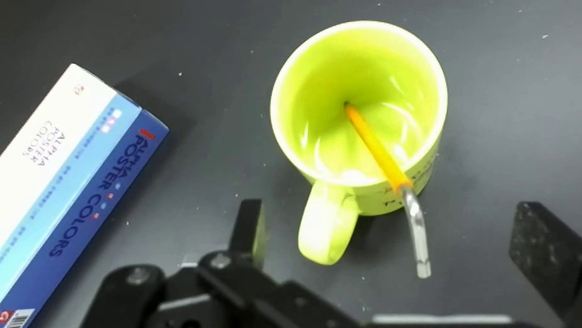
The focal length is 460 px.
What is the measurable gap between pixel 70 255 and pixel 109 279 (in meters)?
0.247

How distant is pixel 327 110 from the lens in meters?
0.285

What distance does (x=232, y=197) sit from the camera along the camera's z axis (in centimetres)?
32.3

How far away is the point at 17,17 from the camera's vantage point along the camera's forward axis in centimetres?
41.8

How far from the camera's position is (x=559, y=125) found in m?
0.287

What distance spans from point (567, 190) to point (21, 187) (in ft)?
1.143

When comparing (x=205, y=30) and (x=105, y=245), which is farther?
(x=205, y=30)

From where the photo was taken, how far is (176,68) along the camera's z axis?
0.364m

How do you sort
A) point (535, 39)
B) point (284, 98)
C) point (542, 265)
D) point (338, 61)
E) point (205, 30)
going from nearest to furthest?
point (542, 265) < point (284, 98) < point (338, 61) < point (535, 39) < point (205, 30)

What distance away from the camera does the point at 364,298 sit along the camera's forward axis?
28.5 cm

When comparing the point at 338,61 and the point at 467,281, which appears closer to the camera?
the point at 338,61

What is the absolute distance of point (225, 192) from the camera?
1.066ft

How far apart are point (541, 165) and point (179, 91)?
0.258 m

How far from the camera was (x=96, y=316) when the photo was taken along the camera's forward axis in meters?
0.096

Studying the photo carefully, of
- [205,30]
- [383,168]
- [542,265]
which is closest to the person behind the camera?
[542,265]

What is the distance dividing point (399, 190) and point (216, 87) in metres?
0.208

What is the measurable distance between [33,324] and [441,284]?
11.09 inches

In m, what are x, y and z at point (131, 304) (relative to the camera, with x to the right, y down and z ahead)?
(-0.034, 0.030, 0.099)

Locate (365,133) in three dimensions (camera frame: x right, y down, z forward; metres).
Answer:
(0.039, -0.016, 0.239)

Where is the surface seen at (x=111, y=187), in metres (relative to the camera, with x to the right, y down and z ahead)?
(-0.124, 0.016, 0.324)

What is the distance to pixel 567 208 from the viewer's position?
273mm

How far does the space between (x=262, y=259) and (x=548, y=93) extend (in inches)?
9.44

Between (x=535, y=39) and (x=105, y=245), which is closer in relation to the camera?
(x=535, y=39)
